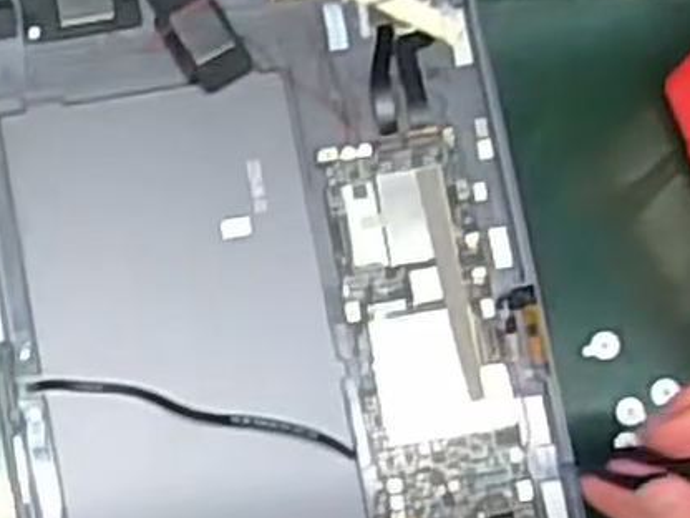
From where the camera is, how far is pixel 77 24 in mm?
372

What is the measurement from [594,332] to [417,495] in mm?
90

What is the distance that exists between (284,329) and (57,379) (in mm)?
72

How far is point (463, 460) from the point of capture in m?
0.357

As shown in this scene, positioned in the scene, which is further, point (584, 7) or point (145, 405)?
point (584, 7)

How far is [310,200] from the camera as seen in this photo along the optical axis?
37.0cm

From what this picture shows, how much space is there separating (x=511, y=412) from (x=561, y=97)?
11.4 cm

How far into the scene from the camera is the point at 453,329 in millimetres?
365

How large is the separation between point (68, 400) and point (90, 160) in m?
0.076

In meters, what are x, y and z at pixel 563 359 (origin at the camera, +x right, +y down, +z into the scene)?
(0.073, 0.034, 0.400)

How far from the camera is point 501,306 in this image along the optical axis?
1.207 feet

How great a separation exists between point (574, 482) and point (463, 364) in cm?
4.9

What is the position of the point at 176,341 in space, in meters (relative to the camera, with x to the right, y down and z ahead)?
(-0.052, 0.025, 0.359)

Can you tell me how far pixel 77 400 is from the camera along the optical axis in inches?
13.72

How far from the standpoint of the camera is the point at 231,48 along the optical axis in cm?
36.8

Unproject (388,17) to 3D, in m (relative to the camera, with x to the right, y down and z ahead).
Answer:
(0.013, -0.075, 0.384)

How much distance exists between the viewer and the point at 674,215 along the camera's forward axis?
415mm

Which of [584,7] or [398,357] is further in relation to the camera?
[584,7]

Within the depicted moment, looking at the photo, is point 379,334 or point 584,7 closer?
point 379,334

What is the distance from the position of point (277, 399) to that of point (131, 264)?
0.203 ft

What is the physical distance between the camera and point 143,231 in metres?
0.365
